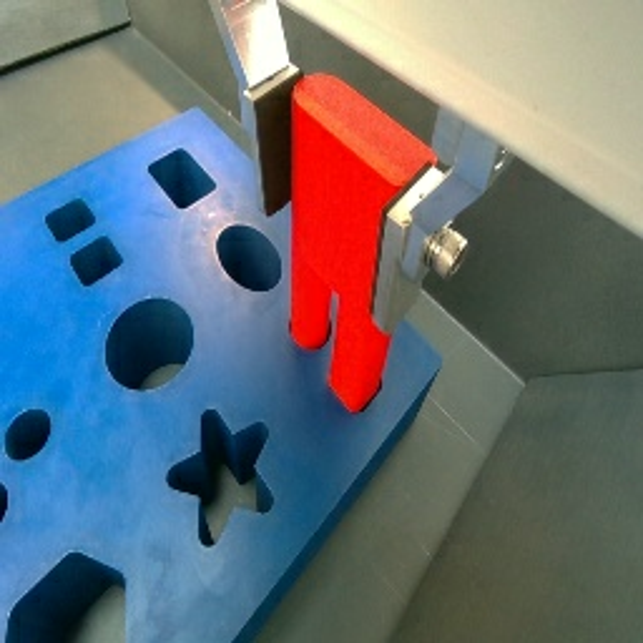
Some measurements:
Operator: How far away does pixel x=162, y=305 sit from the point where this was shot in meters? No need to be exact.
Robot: 0.21 m.
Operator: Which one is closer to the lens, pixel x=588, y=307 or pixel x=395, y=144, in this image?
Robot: Pixel x=395, y=144.
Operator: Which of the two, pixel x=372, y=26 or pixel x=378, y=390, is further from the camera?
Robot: Pixel x=378, y=390.
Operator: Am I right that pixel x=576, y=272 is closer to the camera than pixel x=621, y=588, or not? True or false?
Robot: False.
